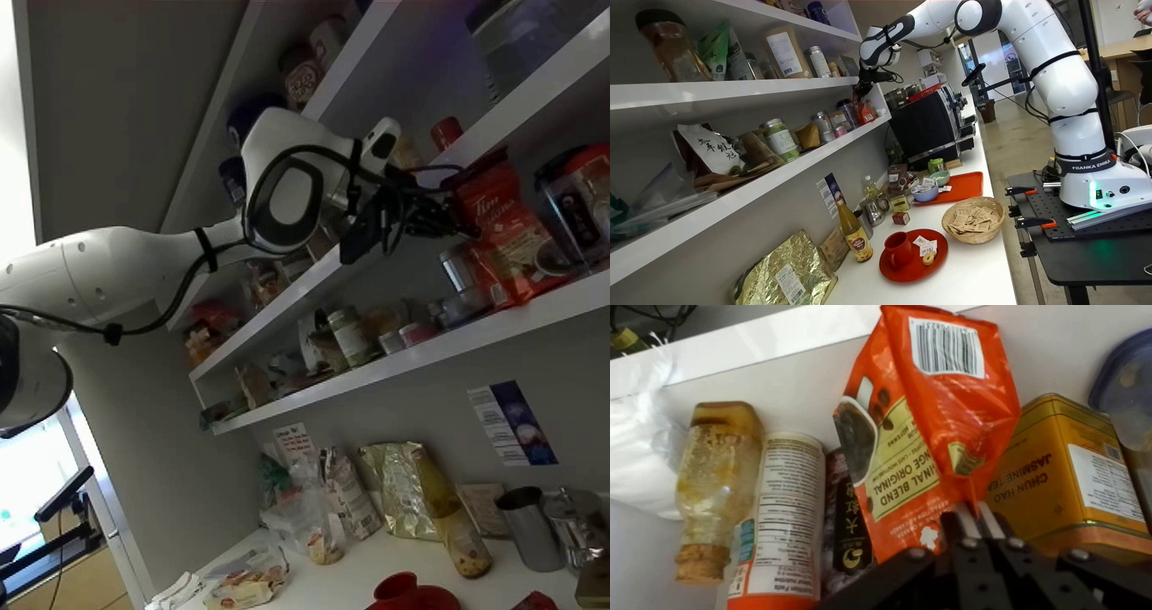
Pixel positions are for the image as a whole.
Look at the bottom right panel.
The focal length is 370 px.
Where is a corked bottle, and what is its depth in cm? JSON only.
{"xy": [717, 487], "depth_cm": 23.2}
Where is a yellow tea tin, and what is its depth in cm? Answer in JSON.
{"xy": [1056, 476], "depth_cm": 24.5}
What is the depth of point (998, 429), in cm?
16.9
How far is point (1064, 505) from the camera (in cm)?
23.7
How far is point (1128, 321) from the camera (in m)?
0.207
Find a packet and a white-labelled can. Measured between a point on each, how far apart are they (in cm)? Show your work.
Packet: at (900, 492), depth ≈ 18.3 cm
White-labelled can: at (778, 518), depth ≈ 25.6 cm
Difference across the image ≈ 8.6 cm
Depth difference = 25.6 - 18.3 = 7.3 cm
Total distance = √(difference across the image² + depth difference²) = √(8.6² + 7.3²) = 11.3 cm
